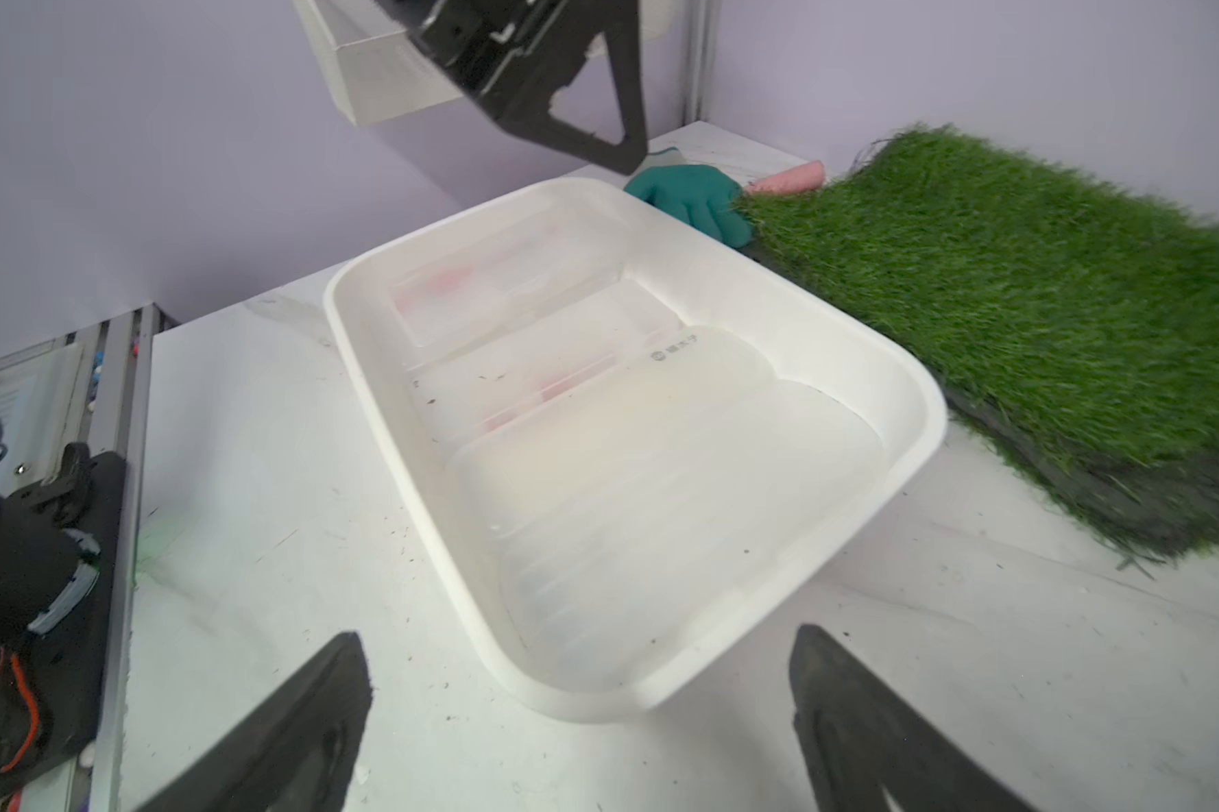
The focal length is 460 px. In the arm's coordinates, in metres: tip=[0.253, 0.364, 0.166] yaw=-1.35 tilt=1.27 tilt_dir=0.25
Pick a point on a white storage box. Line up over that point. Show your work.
White storage box: pixel (645, 427)
Where the gripper would land: (597, 783)
Gap right in the image ≈ 0.035 m
Gap up in the image ≈ 0.158 m
Image right, in the arm's axes = (cos(yaw), sin(yaw)) = (cos(-1.35), sin(-1.35)) = (0.219, -0.976)
Image up, in the arm's axes = (-sin(yaw), cos(yaw)) = (0.976, 0.219)
Move = gap right × image right + gap up × image up = 0.035 × (0.219, -0.976) + 0.158 × (0.976, 0.219) = (0.162, 0.000) m
New position = tip + move = (0.253, 0.364) + (0.162, 0.000) = (0.415, 0.364) m
Length of the move = √(0.162² + 0.000²) = 0.162 m
Already lined up (within 0.02 m)? 0.162 ≥ 0.02, so no
